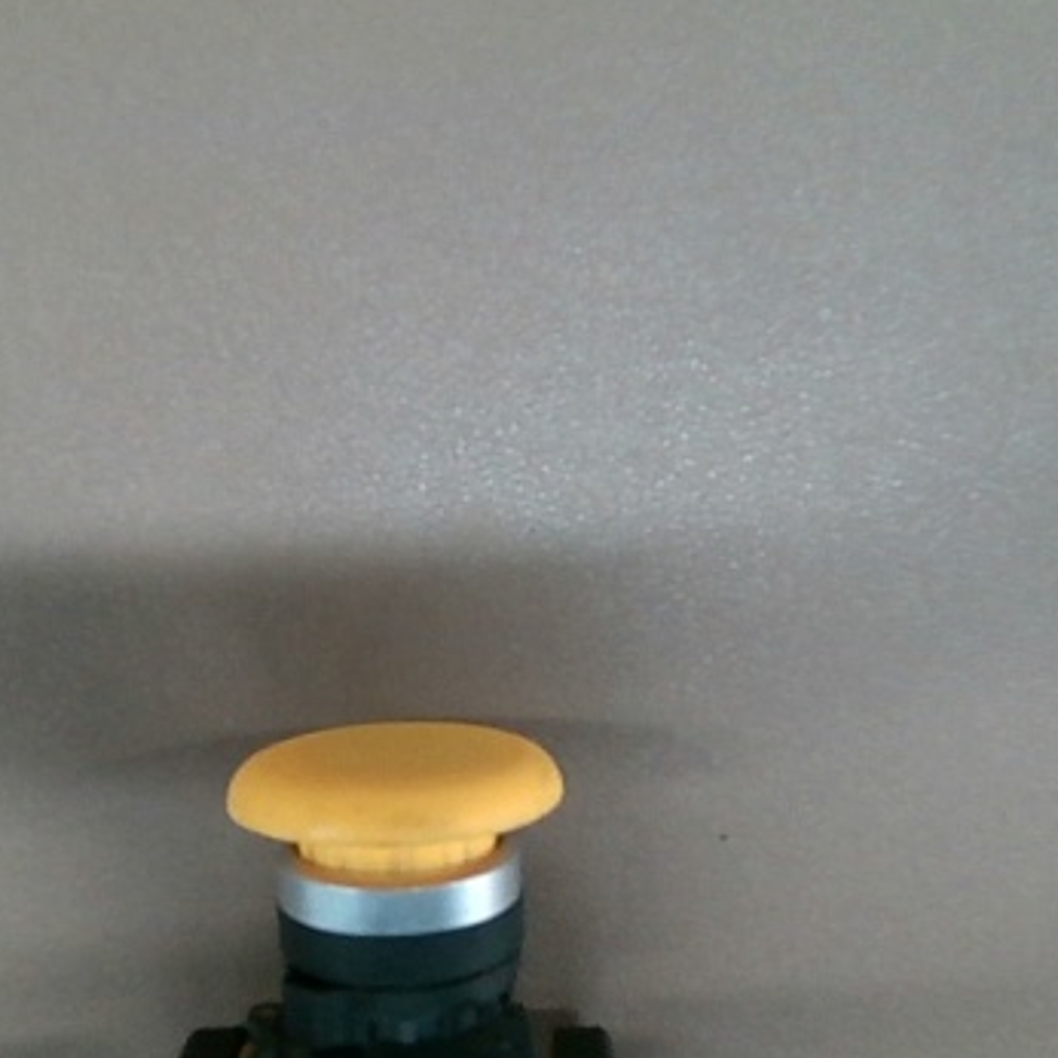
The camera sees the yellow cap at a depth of fourteen centimetres.
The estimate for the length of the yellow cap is four centimetres.
